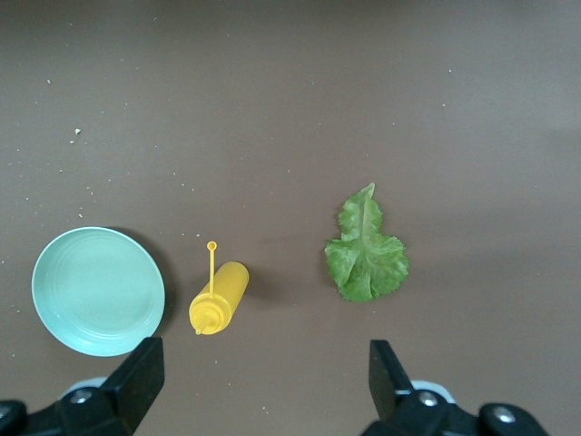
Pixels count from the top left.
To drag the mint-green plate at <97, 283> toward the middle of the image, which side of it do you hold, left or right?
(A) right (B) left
A
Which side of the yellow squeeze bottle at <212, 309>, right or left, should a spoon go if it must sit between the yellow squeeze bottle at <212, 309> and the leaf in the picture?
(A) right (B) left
A
